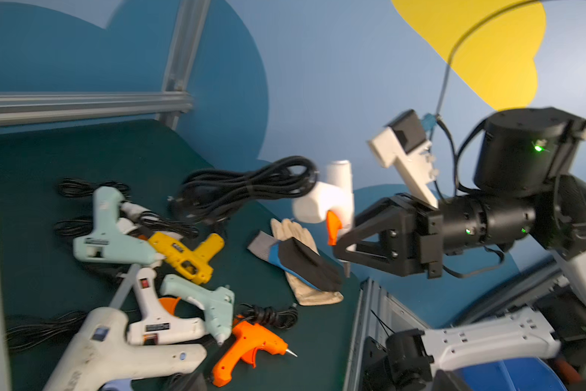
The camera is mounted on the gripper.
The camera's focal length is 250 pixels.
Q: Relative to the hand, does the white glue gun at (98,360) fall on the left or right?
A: left
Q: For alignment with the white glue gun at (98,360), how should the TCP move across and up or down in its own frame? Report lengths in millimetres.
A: 237 millimetres to the left, 144 millimetres down
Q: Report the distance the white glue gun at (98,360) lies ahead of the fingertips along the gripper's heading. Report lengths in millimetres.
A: roughly 117 millimetres
